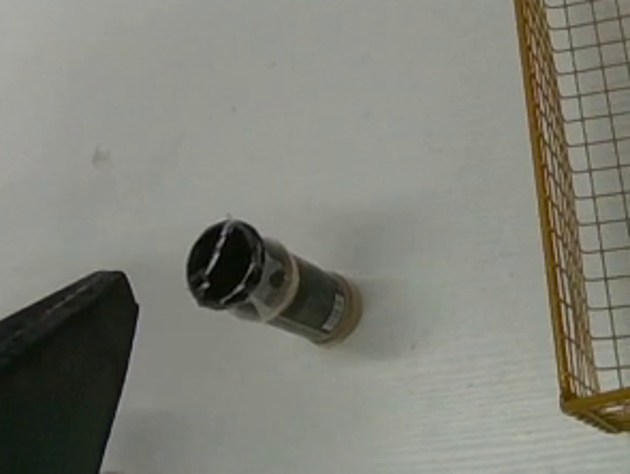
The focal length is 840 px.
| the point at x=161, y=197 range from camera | 550 millimetres |
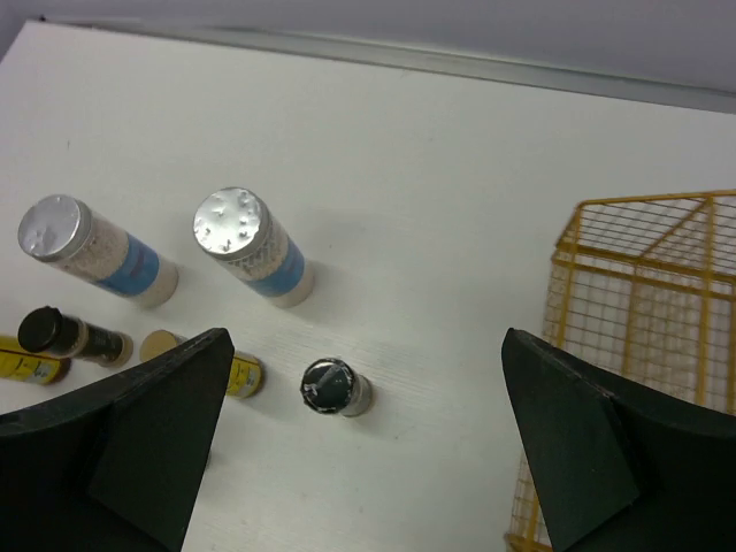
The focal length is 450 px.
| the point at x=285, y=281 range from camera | 412 millimetres |
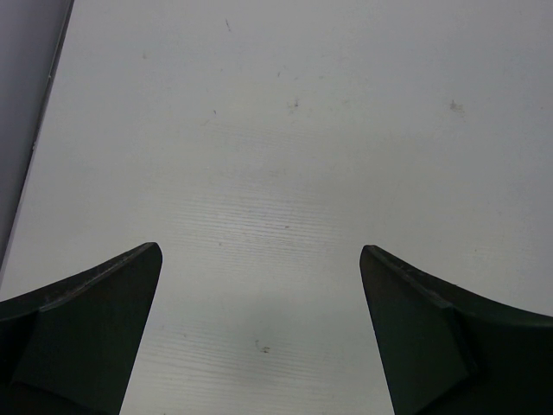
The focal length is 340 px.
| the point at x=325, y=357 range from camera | 348 millimetres |
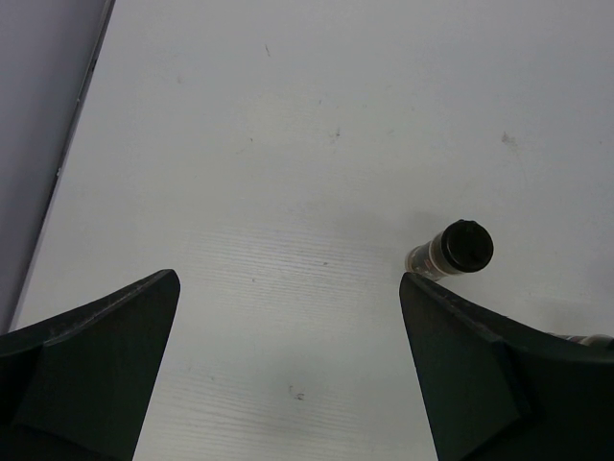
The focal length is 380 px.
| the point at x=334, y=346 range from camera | 365 millimetres |
